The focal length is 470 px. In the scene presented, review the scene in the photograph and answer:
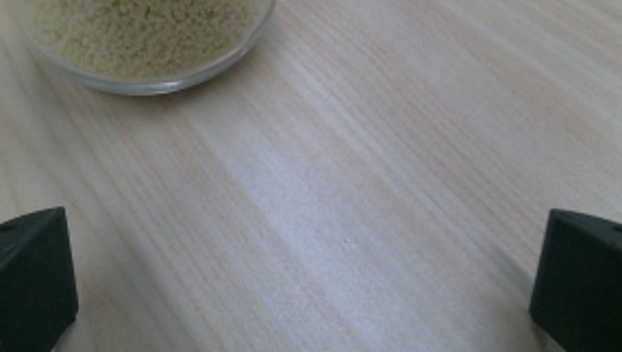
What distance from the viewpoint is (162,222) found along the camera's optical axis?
3.86 inches

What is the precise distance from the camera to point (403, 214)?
0.106 m

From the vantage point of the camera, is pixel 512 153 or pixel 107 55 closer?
pixel 107 55

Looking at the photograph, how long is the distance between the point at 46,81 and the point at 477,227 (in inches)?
4.26

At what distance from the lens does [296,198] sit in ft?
0.343

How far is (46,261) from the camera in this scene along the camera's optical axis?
2.65 inches

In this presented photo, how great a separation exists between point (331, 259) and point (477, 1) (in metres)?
0.092

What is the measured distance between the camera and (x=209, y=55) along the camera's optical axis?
104 millimetres

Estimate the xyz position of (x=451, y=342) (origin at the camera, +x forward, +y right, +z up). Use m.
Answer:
(0.093, 0.027, -0.032)

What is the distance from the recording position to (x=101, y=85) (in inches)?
4.02

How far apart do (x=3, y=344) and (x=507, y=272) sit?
0.092 meters

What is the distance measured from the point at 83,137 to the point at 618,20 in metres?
0.148

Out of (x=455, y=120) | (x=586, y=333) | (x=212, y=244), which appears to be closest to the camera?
(x=586, y=333)

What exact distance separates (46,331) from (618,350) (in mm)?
84

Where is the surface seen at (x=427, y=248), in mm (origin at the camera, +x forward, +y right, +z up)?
(102, 24, -15)

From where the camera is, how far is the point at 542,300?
0.087m

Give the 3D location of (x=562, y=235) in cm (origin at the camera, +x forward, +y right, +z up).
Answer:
(7.9, 3.9, -1.0)

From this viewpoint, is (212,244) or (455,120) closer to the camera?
(212,244)

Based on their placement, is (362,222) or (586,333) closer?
(586,333)

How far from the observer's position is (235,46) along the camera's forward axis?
0.108 meters

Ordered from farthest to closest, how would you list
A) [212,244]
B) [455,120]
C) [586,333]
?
1. [455,120]
2. [212,244]
3. [586,333]

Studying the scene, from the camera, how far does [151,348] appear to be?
85 mm
